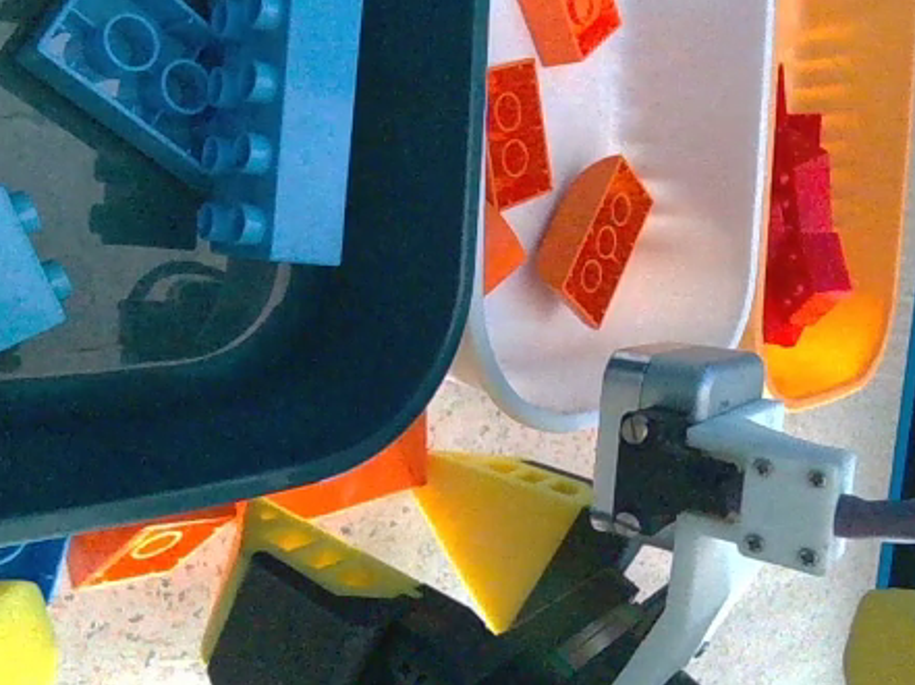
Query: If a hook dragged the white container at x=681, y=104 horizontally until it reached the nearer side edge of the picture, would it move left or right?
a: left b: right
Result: b
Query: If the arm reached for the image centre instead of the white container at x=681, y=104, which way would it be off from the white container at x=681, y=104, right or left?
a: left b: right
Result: a
